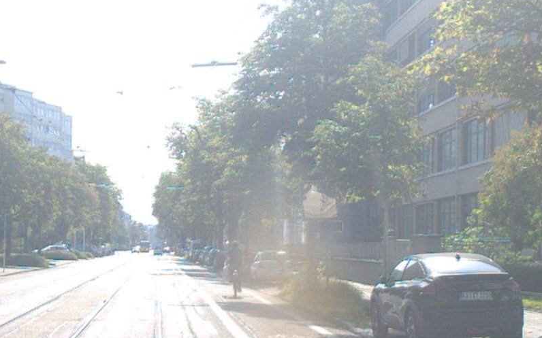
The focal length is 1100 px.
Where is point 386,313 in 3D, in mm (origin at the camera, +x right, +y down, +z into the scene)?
(2093, 2507, 20148)

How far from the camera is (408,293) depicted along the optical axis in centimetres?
1791

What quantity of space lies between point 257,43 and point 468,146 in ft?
113

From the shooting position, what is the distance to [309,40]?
35969 mm

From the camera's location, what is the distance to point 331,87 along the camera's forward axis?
35174mm

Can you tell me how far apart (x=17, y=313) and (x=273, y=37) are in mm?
14804

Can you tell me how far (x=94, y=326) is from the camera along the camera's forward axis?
67.1ft

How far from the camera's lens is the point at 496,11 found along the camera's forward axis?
46.0 ft

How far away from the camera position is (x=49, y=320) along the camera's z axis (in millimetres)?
22000

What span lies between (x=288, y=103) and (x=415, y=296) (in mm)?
17897

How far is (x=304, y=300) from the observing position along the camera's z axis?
103ft

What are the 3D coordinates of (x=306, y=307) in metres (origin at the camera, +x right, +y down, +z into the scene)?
(0.96, 3.54, 29.48)

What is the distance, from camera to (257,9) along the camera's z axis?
39.2 meters

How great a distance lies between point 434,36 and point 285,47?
789 inches

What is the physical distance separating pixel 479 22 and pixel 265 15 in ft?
81.8

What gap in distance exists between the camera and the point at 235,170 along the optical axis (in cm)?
6154

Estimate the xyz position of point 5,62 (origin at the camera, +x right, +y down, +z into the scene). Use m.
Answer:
(-9.50, -3.64, 39.01)

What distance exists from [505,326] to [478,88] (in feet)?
15.0
